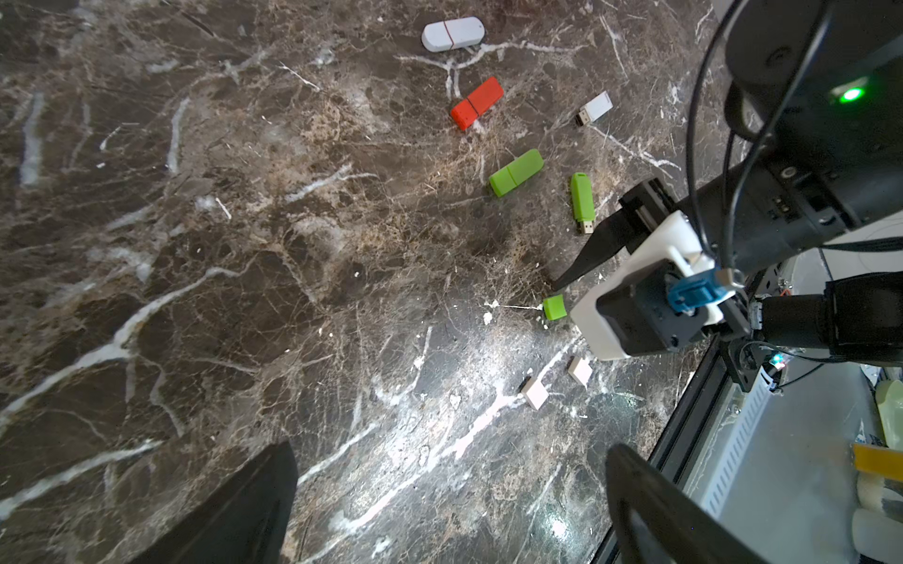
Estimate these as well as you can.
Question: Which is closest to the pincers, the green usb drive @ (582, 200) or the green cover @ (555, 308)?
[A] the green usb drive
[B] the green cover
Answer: [B] the green cover

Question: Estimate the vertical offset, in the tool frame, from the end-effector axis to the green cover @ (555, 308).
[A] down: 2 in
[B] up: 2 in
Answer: [A] down: 2 in

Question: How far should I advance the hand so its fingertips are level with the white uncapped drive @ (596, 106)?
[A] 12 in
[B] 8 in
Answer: [A] 12 in

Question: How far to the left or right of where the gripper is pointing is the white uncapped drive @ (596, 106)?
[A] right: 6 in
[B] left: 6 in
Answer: [A] right: 6 in

